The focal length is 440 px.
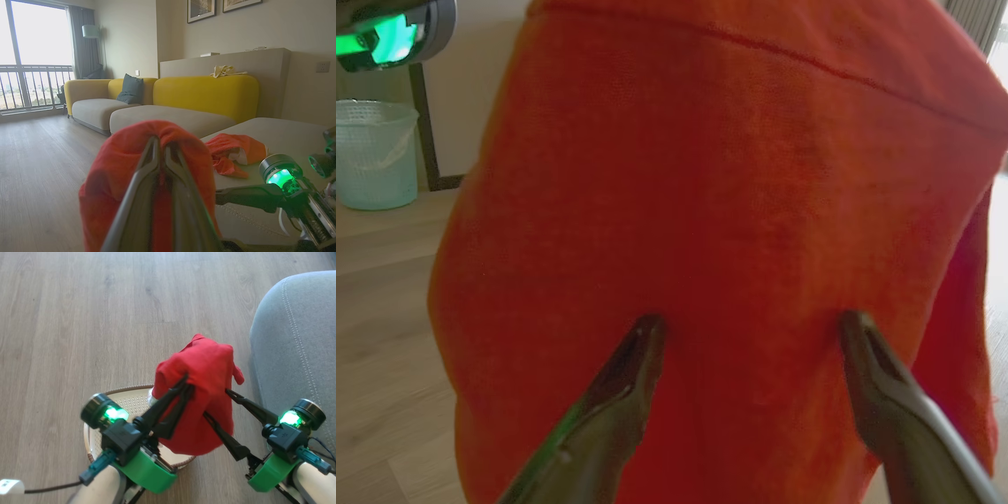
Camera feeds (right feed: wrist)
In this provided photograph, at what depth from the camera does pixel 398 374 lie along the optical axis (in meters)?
0.781

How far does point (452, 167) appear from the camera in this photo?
1.390 meters

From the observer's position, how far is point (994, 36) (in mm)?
2350

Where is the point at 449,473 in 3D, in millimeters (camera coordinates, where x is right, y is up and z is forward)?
(-293, -296, 632)

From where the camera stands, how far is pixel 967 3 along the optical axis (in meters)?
2.427

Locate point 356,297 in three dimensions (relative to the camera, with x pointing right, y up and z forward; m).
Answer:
(-0.611, -0.089, 0.957)

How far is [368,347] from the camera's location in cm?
84.7

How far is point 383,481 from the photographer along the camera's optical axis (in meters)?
0.630

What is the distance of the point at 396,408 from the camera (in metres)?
0.726

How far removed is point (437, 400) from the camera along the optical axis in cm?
73.8

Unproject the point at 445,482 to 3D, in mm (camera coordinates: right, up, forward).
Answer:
(-293, -301, 619)

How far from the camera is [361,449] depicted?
675 mm
